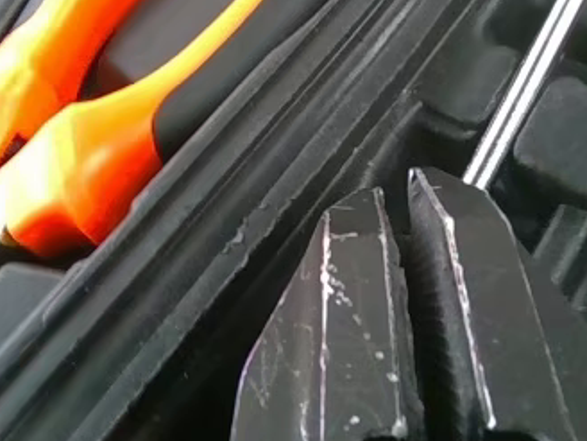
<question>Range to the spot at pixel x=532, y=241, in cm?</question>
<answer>10.8 cm</answer>
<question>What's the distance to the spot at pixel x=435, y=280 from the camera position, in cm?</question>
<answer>7.4 cm</answer>
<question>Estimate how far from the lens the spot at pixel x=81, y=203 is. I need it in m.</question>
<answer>0.108 m</answer>
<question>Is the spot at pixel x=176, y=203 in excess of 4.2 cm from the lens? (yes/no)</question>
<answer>yes</answer>
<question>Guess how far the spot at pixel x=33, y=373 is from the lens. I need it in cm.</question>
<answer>9.5 cm</answer>
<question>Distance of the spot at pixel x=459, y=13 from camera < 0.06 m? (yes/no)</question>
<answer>no</answer>
